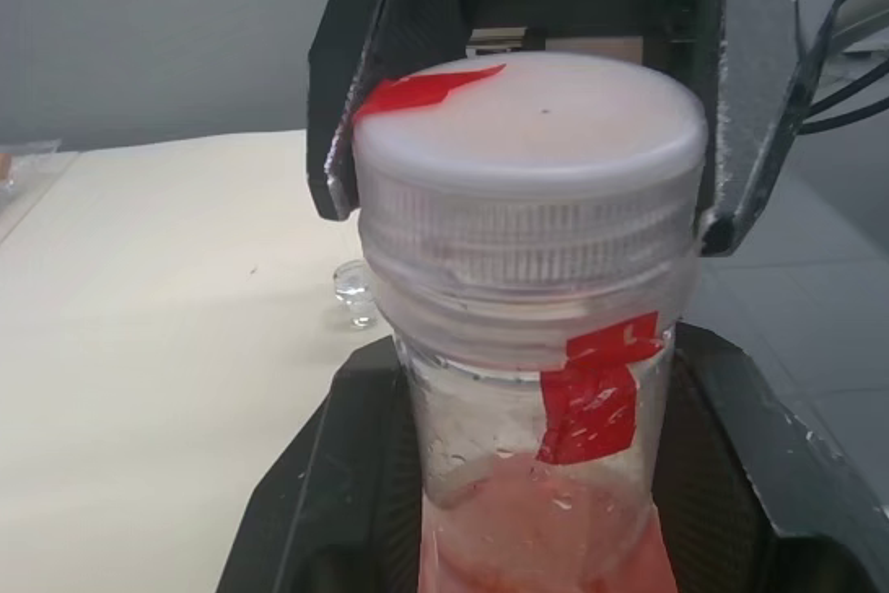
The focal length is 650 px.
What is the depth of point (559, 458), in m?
0.070
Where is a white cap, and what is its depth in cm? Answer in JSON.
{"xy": [538, 189], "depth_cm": 5.4}
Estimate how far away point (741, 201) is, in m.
0.061
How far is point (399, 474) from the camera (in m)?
0.067
